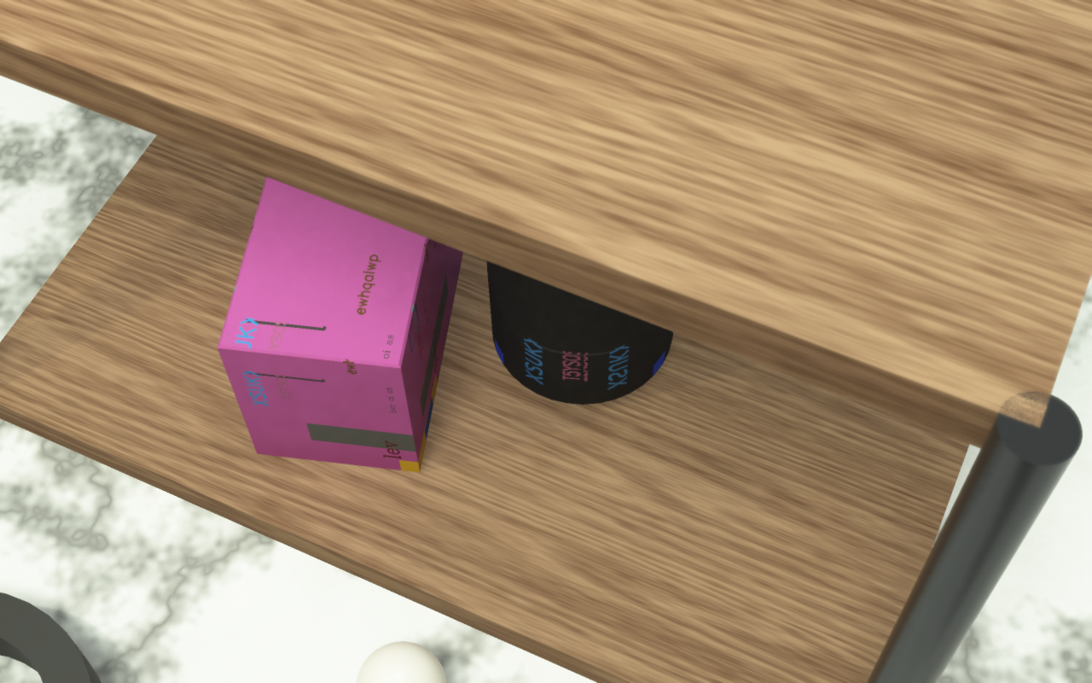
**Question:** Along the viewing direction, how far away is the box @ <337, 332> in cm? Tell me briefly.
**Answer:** Depth: 50.3 centimetres.

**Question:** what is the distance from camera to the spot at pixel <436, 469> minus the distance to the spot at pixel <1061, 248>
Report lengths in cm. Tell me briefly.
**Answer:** 24.3 centimetres behind.

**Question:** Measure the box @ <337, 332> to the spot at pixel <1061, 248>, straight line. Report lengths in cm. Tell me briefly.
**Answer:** They're about 25.4 centimetres apart.

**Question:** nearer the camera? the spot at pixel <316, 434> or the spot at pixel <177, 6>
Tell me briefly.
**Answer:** Going with the spot at pixel <177, 6>.

